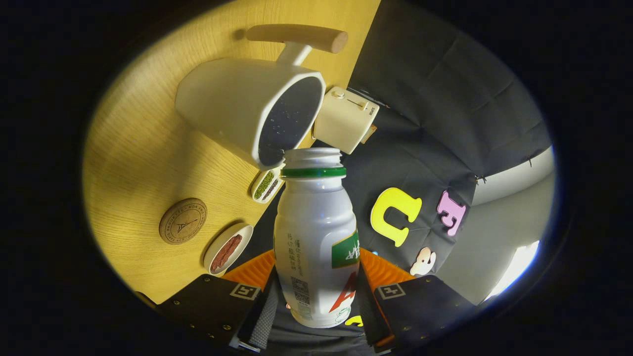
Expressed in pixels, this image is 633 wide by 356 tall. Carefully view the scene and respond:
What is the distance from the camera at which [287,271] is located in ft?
0.30

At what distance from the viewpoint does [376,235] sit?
2.291ft

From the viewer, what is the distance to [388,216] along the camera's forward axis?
0.71m

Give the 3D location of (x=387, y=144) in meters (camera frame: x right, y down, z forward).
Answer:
(0.343, -0.234, 0.750)

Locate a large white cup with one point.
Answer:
(237, 106)

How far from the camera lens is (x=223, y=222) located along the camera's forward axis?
0.942ft

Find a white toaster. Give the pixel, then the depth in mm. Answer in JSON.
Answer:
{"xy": [346, 118], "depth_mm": 370}

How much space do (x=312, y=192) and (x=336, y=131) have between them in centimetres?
39.3

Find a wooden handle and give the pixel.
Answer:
[296,37]

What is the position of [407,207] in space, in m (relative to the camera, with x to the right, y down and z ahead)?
(0.437, 0.135, 0.721)

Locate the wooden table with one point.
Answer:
(143, 158)

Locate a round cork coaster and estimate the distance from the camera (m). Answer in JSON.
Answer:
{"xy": [183, 221], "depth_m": 0.159}

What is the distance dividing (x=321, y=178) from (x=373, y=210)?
68.4 centimetres

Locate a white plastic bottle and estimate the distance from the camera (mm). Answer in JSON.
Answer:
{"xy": [316, 237], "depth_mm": 80}

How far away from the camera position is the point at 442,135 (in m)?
0.73

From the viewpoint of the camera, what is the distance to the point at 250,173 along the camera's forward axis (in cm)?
30.9

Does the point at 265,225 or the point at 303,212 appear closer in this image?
the point at 303,212

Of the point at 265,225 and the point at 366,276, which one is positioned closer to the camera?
the point at 366,276

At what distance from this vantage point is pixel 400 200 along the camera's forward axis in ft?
2.37

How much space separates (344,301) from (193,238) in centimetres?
25.6

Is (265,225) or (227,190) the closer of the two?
(227,190)

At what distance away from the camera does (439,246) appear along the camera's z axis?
0.72 meters

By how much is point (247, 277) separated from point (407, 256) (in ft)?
2.89
